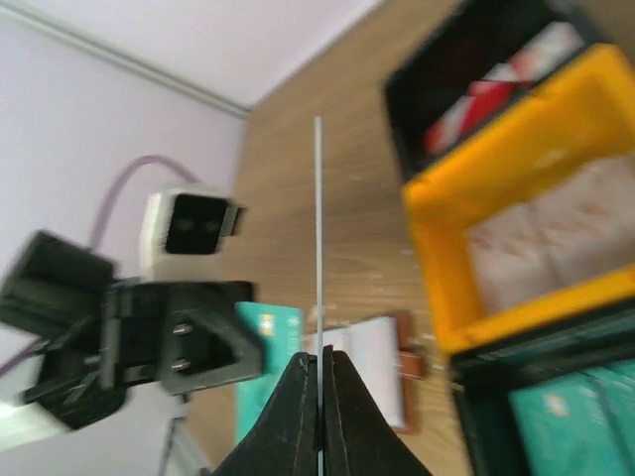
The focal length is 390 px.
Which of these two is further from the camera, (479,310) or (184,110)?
(184,110)

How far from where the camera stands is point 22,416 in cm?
30.0

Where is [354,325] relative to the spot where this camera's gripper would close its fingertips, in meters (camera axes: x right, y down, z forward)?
(0.037, 0.057, 0.309)

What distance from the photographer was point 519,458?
0.239 meters

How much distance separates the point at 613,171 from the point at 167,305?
0.941 ft

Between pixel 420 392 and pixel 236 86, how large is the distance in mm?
748

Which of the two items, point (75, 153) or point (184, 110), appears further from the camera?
point (184, 110)

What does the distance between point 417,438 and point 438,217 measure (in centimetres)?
18.6

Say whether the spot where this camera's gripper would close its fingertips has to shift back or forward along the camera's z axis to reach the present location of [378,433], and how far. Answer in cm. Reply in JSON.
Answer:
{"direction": "back", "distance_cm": 3.8}

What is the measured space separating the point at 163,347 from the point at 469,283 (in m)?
0.220

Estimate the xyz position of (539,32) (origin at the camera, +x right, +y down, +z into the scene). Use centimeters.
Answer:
(17.5, -16.5, 30.5)

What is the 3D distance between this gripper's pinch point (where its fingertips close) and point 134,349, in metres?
0.177

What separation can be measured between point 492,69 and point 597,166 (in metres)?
0.135

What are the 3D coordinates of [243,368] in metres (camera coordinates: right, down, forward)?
(-0.039, 0.066, 0.200)

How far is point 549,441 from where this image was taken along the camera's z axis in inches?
9.08

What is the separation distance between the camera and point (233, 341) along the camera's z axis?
0.207 meters

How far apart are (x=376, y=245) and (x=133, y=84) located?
69.5 centimetres

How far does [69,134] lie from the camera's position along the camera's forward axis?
0.751 m

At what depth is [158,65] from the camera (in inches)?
32.41

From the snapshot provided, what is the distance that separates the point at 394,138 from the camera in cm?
36.0

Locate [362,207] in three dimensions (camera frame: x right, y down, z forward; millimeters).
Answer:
(51, -38, 459)

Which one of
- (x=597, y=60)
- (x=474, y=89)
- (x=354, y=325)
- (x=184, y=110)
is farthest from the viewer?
(x=184, y=110)

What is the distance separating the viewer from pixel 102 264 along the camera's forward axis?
0.946 feet

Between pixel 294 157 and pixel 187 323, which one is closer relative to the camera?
pixel 187 323

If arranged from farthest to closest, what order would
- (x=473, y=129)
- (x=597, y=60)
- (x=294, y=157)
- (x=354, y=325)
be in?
(x=294, y=157)
(x=354, y=325)
(x=473, y=129)
(x=597, y=60)

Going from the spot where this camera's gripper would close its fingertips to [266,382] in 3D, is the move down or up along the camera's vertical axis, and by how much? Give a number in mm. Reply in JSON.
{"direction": "down", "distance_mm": 40}

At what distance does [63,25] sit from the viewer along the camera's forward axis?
74.0 cm
